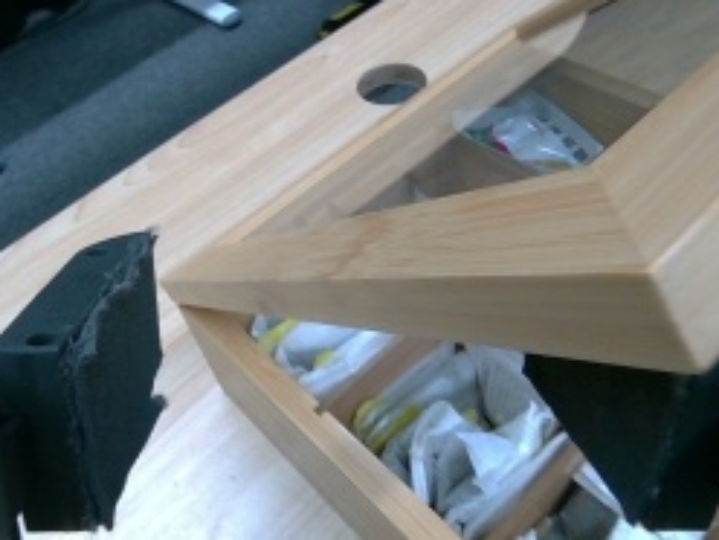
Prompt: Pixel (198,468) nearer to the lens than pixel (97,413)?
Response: no

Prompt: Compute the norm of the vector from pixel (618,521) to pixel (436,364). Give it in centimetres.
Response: ~8.2 cm

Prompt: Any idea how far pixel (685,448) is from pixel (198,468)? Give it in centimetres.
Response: ~25.0 cm

